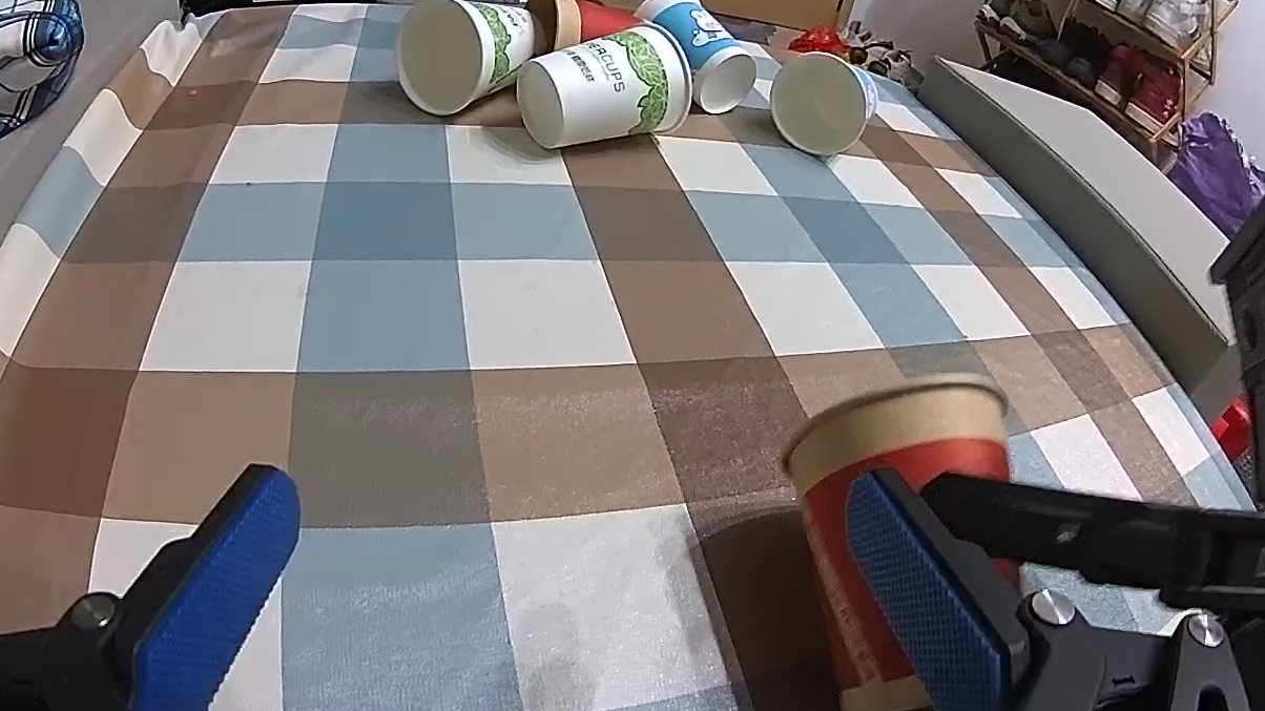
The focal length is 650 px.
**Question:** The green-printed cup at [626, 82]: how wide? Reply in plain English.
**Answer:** Side to side, the width of the green-printed cup at [626, 82] is about 5.6 centimeters.

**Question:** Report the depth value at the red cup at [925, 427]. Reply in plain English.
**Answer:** In camera coordinates, the red cup at [925, 427] has a depth of 14.4 centimeters.

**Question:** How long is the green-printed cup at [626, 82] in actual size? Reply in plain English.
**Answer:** The estimated length of the green-printed cup at [626, 82] is 9.7 centimeters.

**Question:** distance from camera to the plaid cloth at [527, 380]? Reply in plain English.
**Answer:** Seen from the camera, the plaid cloth at [527, 380] lies at a depth of 22.9 centimeters.

